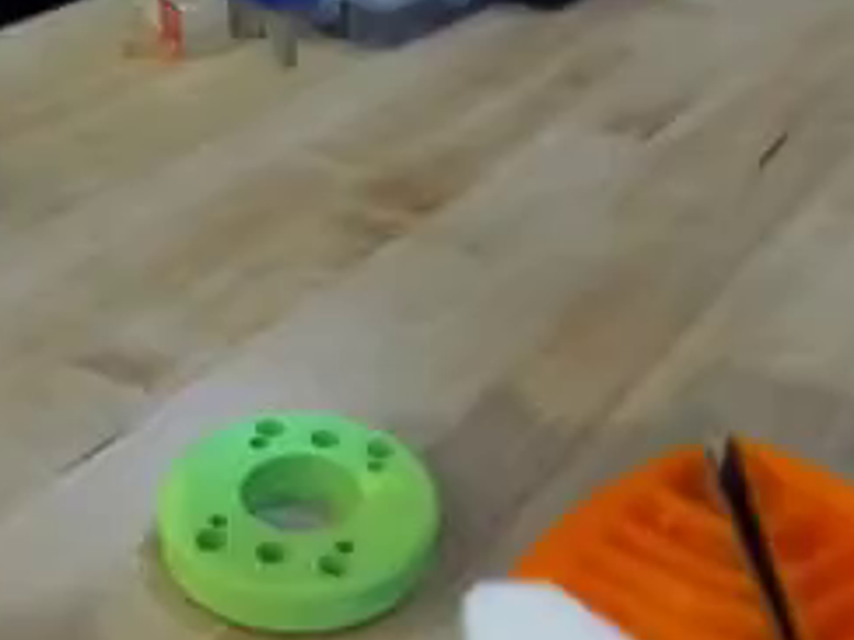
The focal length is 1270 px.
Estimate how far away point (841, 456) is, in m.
0.464
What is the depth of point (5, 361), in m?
0.480
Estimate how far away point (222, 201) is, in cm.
59.0
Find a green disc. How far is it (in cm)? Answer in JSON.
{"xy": [295, 491], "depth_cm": 41.8}
